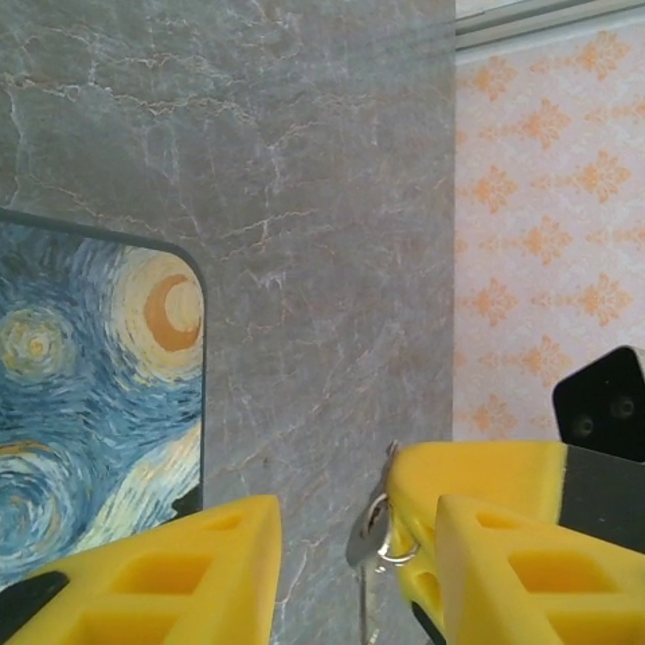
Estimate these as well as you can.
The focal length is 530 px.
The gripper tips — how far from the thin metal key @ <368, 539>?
Around 3.5 centimeters.
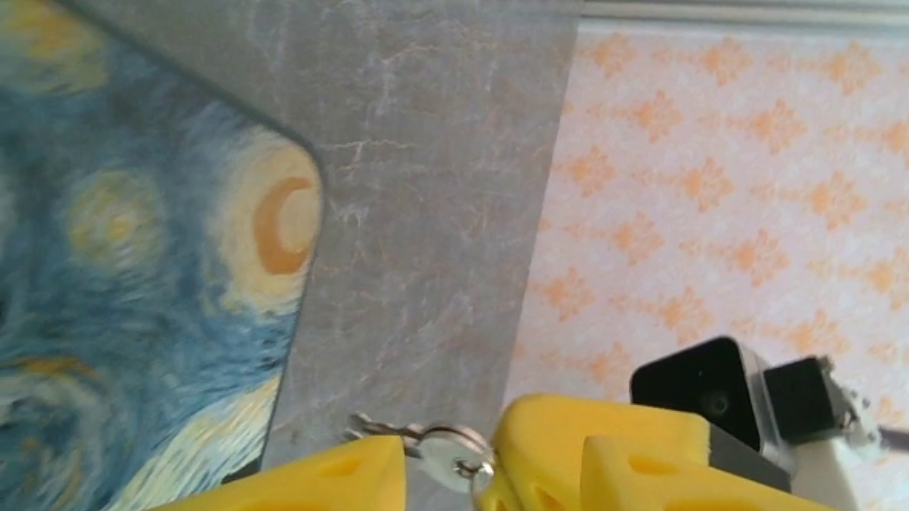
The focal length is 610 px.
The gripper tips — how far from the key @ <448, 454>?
Around 1.7 centimeters.
